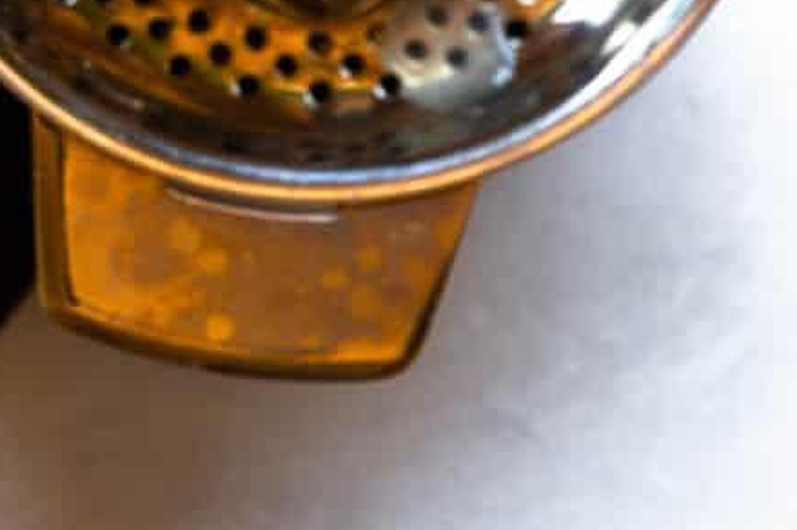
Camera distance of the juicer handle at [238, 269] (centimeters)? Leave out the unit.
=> 48.5
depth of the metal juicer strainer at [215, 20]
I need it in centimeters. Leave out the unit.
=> 48.5
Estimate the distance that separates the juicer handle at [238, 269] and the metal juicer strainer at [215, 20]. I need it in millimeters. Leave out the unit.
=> 27
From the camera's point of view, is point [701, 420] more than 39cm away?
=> yes
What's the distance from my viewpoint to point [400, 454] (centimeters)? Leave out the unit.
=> 51.8
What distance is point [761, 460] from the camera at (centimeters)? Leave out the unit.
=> 51.7
